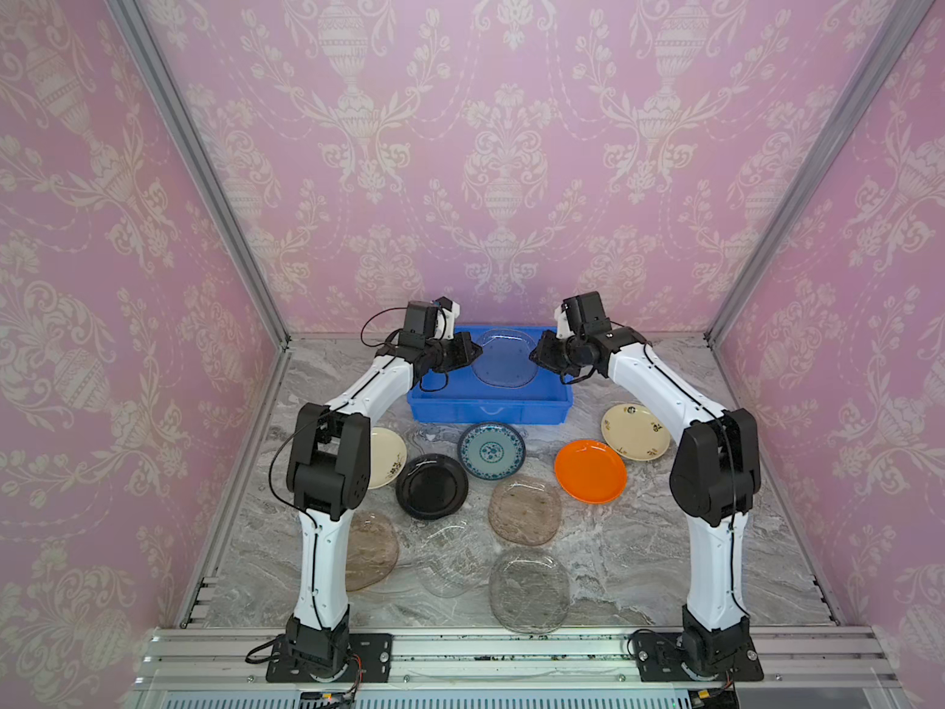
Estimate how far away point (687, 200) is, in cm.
96.7
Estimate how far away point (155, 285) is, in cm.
79.7
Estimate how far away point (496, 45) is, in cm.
75.6
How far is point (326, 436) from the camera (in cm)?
62.0
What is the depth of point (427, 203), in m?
0.975
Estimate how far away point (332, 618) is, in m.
0.645
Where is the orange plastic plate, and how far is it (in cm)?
(590, 471), 96.1 cm
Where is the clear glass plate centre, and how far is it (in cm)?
(453, 560), 86.2 cm
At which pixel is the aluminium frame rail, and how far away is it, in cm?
(441, 679), 73.9 cm
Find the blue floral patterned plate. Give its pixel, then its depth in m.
(494, 451), 1.006 m
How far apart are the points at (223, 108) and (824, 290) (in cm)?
120.2
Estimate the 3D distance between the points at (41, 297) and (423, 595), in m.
0.726
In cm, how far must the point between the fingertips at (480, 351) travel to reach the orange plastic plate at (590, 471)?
34.9
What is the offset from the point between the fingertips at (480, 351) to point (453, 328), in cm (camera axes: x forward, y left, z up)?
-7.9, 5.5, 4.2
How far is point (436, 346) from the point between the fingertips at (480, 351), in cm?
15.3
